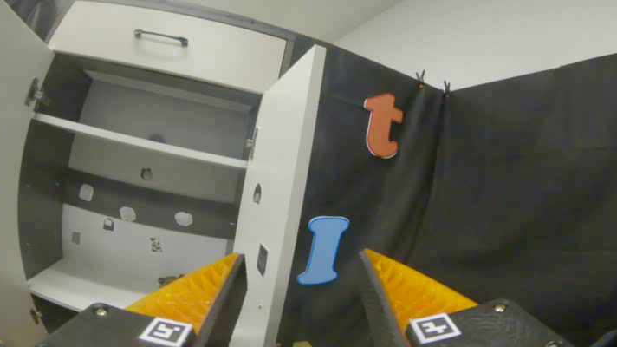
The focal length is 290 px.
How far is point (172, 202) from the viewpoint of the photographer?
0.695m

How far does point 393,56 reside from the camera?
5.907ft

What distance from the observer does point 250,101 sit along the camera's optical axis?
0.544 meters

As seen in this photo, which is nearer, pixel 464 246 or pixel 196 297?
pixel 196 297

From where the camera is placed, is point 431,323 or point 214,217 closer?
point 431,323

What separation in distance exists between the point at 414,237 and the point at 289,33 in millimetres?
912

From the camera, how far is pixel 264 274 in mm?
306

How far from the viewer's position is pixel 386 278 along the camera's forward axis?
0.390ft

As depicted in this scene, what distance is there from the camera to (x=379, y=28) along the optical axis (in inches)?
81.06

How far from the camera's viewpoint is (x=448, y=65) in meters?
1.349

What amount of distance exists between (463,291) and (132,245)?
41.06 inches

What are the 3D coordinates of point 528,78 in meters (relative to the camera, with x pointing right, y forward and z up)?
(0.862, 0.769, 0.374)

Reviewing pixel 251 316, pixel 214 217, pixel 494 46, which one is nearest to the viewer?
pixel 251 316

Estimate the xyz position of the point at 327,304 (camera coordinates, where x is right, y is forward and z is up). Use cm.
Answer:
(7.4, 95.7, -57.4)

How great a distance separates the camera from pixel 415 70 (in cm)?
157.3

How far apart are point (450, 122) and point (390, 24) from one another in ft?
4.815

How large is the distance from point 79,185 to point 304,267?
0.758m

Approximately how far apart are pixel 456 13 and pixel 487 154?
1245 mm

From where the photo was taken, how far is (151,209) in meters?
0.672

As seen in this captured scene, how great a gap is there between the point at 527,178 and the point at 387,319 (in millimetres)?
933

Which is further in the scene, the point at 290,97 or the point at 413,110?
the point at 413,110

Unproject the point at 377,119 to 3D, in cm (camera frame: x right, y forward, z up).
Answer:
(24.8, 95.5, 21.5)

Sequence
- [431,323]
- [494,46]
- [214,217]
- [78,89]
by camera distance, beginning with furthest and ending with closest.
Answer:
[494,46]
[214,217]
[78,89]
[431,323]
